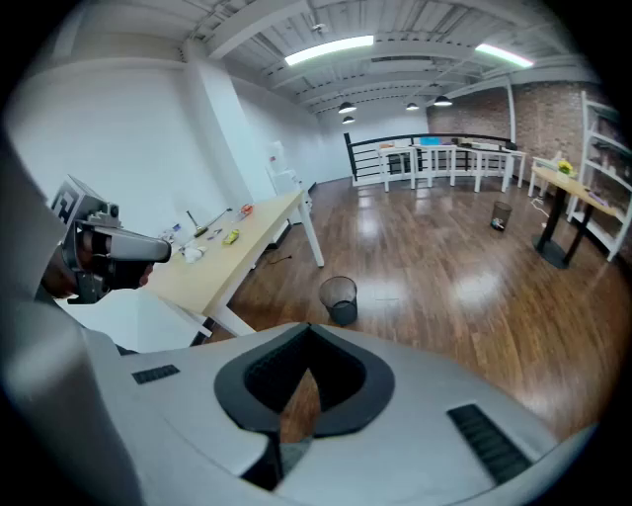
1. How far is the surface at (307,128) away from the surface at (355,274)? (Unit: meters)
approx. 5.01 metres
2. How far is the surface at (371,274) away from the surface at (288,173)? (Unit: meters)
approx. 1.75 metres
3. How far is the surface at (268,302) away from the surface at (315,120)? (Unit: meters)
approx. 6.46 metres
4. depth check: the surface at (315,120) vs the surface at (371,274), which is farther
the surface at (315,120)
